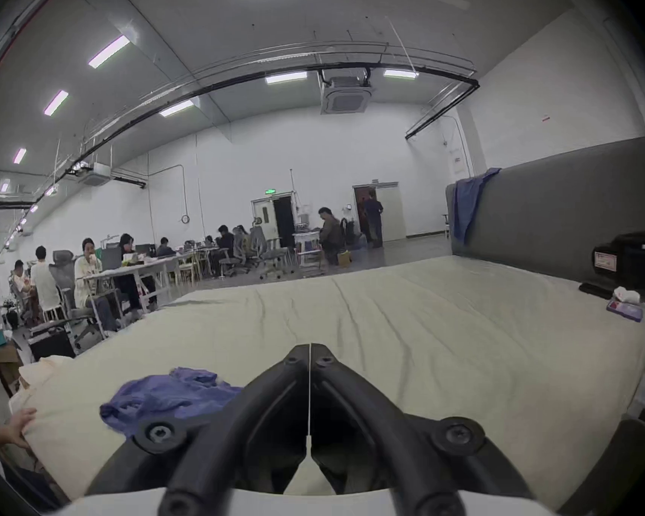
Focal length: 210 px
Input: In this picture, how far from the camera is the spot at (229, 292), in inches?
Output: 48.2 inches
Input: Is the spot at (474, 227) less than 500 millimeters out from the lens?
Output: no
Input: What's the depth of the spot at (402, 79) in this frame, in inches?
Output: 197.0 inches
